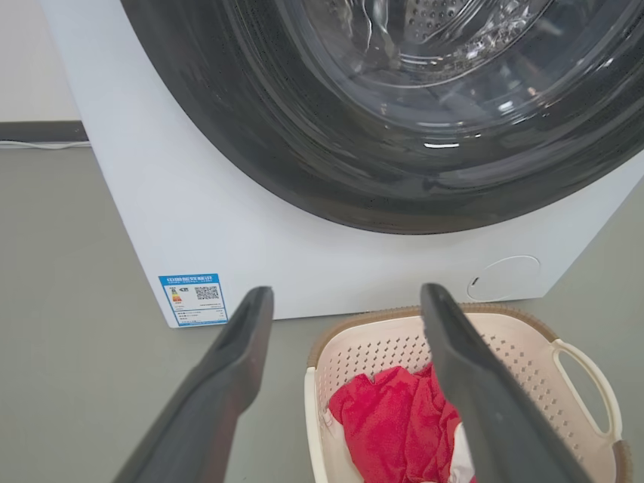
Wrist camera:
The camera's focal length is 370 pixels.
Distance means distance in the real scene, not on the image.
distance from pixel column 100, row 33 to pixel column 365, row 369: 0.429 metres.
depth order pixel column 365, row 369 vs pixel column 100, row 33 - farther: Pixel column 365, row 369.
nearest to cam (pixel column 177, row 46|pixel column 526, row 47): Pixel column 177, row 46.
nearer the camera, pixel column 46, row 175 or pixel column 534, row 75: Pixel column 534, row 75.
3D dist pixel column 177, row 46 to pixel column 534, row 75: 0.303 metres.
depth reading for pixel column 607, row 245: 0.724 metres.
